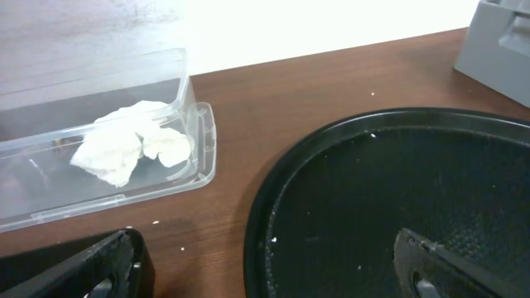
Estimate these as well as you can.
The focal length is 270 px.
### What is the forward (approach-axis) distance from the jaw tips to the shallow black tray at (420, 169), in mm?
181 mm

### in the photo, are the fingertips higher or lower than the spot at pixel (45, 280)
Higher

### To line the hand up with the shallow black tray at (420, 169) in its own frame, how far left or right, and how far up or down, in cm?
Right by 16.9 cm and down by 7.5 cm

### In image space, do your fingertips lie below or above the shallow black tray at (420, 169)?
Below

